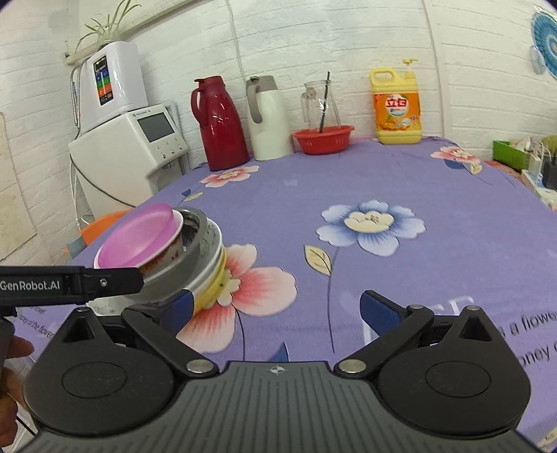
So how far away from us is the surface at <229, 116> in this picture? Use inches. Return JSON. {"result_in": 28.9}
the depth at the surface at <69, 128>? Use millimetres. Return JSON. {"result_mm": 810}
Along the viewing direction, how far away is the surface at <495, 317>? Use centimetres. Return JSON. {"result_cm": 14.7}
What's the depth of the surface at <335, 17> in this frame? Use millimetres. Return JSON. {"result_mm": 621}
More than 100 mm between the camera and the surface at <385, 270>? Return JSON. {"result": true}
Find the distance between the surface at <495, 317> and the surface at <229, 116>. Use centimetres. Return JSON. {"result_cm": 79.2}
